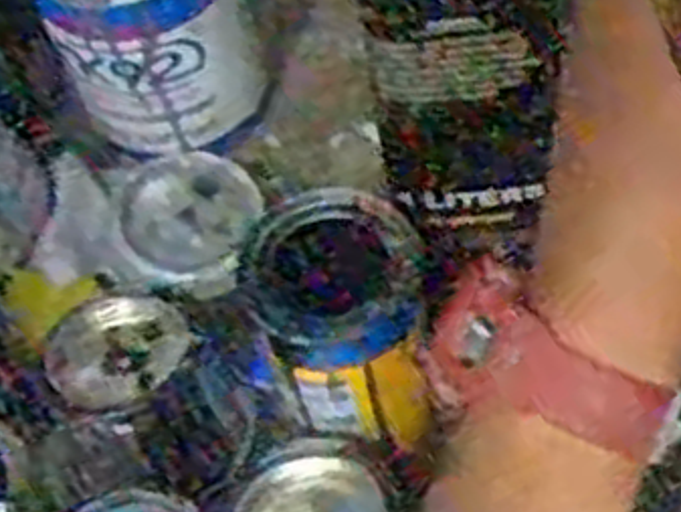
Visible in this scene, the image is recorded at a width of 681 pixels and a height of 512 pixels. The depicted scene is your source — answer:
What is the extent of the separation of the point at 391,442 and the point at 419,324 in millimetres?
51

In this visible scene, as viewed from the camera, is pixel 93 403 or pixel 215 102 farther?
pixel 215 102

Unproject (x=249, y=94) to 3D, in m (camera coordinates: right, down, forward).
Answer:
(-0.048, -0.086, 0.745)

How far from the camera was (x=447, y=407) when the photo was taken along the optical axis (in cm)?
58.6

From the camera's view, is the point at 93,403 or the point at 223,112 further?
the point at 223,112

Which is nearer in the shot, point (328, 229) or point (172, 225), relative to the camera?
point (328, 229)

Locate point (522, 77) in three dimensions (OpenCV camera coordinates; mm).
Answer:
(70, -69, 535)

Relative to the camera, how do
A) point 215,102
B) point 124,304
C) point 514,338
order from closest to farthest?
point 514,338, point 124,304, point 215,102

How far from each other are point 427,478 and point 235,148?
9.73 inches

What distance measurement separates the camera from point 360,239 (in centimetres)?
58.2

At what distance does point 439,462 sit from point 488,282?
0.078 m

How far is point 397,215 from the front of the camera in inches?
22.96

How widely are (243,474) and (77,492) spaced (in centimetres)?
6.8

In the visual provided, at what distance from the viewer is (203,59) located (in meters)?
0.724

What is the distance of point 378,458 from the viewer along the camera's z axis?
588mm

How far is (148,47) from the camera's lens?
710 mm

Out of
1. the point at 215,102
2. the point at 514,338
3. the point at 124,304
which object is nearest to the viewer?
the point at 514,338

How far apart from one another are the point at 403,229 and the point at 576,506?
0.134 metres

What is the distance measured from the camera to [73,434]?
1.957ft

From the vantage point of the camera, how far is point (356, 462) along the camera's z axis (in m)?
0.589

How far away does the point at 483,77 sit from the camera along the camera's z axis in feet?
1.764

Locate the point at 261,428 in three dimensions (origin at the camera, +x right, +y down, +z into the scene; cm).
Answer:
(-3.2, 7.1, 58.9)

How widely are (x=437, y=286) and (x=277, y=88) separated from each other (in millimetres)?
211
